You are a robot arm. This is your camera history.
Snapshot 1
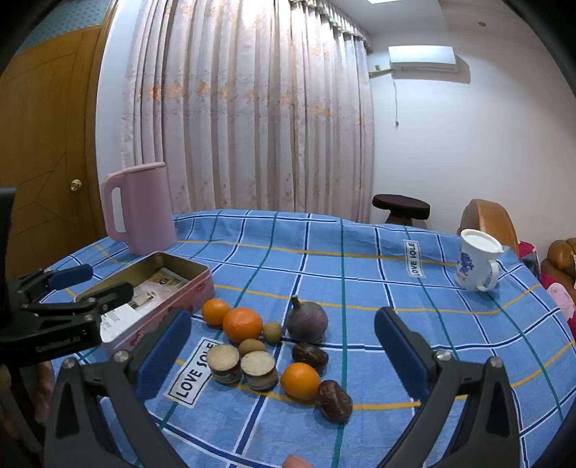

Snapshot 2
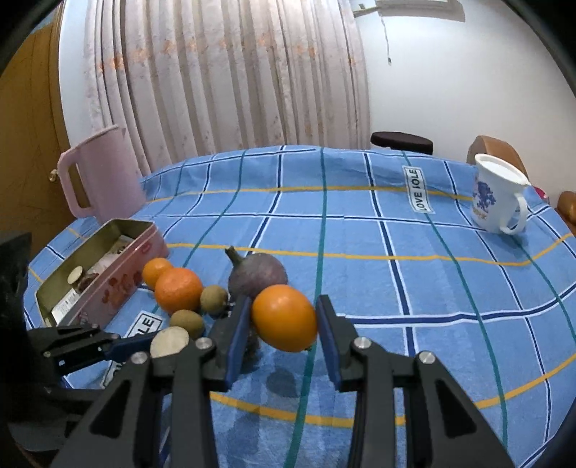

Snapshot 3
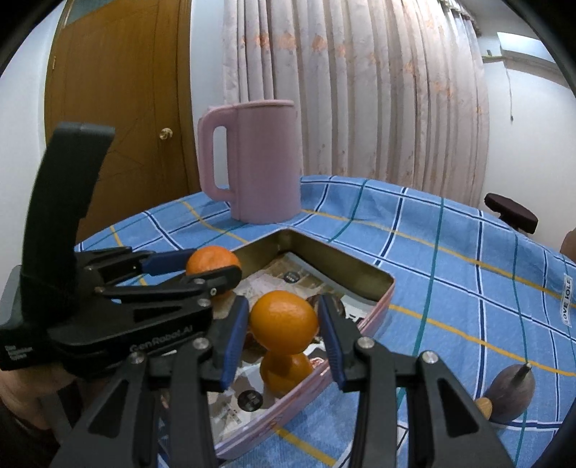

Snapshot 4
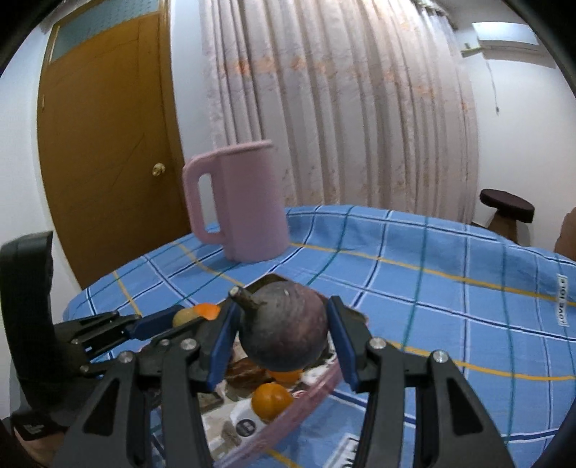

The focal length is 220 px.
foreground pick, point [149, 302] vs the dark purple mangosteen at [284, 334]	The dark purple mangosteen at [284, 334].
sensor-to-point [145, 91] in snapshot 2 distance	70.6 centimeters.
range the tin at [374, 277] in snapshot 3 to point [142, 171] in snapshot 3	102.6 centimeters.
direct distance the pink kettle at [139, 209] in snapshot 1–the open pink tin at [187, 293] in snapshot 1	29.8 centimeters.
